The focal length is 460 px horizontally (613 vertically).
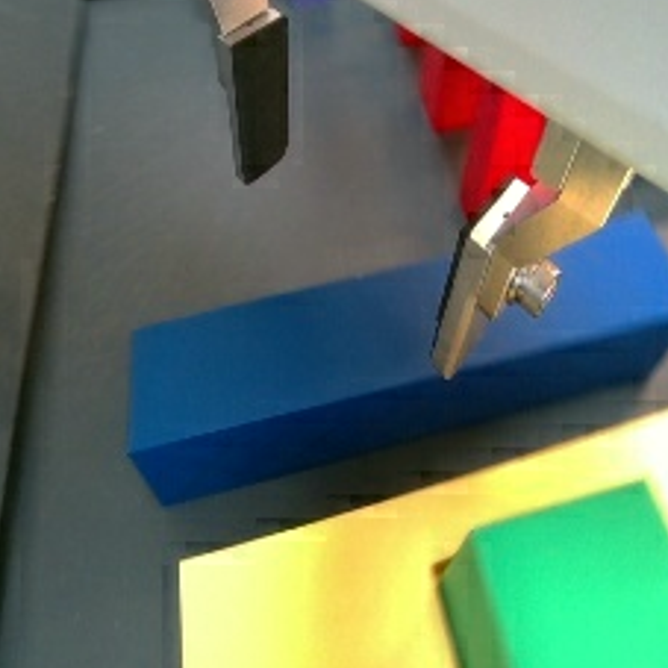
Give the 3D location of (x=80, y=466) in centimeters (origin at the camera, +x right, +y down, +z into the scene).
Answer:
(-10.0, 3.9, 17.8)

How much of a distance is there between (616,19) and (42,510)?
201 mm

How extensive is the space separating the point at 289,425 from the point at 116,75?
0.248 metres

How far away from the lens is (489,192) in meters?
0.215

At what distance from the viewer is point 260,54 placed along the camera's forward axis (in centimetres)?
13.0

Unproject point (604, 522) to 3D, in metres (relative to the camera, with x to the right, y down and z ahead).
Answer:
(0.050, 0.026, 0.087)

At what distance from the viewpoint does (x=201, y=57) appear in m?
0.306

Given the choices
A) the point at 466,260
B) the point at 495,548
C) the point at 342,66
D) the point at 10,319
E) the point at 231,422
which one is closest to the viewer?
the point at 495,548

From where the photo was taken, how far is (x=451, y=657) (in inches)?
3.98

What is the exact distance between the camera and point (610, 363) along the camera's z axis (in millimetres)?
176

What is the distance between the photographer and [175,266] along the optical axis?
0.735 ft

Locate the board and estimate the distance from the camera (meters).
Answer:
[395, 601], 0.106 meters

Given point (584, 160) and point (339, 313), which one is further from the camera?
point (339, 313)

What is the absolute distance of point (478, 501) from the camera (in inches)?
4.59

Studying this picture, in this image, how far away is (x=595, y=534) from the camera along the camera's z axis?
0.086 meters

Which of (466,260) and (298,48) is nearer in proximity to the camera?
(466,260)

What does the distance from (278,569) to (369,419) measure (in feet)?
0.202

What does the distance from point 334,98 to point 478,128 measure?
0.104 m
